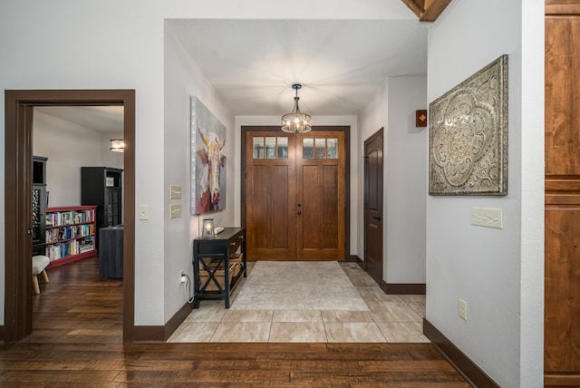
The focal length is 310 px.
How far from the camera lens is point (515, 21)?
5.24 ft

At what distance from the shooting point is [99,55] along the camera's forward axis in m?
2.53

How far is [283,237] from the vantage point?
223 inches

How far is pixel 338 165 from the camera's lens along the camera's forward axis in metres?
5.65

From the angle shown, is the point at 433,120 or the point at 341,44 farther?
the point at 341,44

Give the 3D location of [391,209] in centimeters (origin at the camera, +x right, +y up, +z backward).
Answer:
(128, -20, -384)

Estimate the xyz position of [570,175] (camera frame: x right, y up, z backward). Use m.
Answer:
(1.49, 0.10, -1.63)

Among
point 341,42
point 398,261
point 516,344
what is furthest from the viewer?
point 398,261

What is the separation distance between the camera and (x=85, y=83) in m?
2.54

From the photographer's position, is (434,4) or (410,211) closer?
(434,4)

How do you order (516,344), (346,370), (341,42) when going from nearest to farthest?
(516,344) → (346,370) → (341,42)

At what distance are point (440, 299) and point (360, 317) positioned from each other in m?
0.88

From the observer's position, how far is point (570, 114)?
162 cm

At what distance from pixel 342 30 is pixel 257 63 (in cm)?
106

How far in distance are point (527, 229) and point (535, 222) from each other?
5 cm

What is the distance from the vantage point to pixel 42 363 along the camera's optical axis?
222 centimetres

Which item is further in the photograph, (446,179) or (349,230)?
(349,230)

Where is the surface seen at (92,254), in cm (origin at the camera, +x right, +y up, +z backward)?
(-397, -121, -618)

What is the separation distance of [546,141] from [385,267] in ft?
8.46

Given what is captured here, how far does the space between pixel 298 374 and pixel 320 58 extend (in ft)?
9.62

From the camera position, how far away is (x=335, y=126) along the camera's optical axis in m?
5.67

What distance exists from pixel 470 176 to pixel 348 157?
12.3 feet

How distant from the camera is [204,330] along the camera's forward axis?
2736 millimetres
